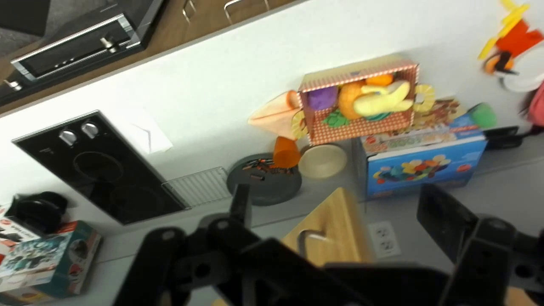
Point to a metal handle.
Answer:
[302,238]

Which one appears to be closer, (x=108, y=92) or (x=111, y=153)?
(x=108, y=92)

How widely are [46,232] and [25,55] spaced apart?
626 mm

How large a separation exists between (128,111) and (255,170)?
417 millimetres

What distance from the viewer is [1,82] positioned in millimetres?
1095

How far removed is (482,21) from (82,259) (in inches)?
57.87

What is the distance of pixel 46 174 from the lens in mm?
1016

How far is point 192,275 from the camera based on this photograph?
4.45 inches

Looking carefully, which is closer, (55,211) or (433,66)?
(433,66)

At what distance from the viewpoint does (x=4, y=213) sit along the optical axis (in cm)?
109.6

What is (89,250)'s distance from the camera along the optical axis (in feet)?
4.021

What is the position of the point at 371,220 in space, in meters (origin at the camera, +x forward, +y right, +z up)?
(0.972, 0.306, -0.210)

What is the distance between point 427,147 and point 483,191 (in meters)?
0.310

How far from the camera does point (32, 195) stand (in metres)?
1.089

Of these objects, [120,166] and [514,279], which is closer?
[514,279]

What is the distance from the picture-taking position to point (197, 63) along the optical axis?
0.761 m

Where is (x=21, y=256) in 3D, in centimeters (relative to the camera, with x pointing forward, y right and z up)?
(116.3, -94.0, -38.6)

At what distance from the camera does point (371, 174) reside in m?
0.807

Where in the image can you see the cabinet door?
[331,221]
